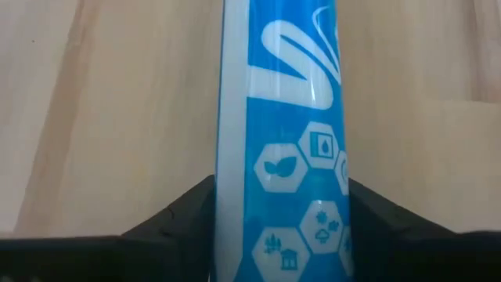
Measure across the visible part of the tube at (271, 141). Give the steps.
Physical size ≈ 4.3 cm
Opposite edges: (217, 141), (344, 141)
Apparent size = 344 - 217 = 127 px
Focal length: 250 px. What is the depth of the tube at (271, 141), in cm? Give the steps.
Depth = focal length × physical size / apparent size = 250 × 4.3 / 127 = 8.5 cm
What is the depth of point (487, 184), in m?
0.115
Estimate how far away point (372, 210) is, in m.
0.072
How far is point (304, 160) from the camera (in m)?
0.077
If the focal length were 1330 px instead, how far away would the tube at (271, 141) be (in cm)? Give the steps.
Depth = focal length × physical size / apparent size = 1330 × 4.3 / 127 = 45.0 cm
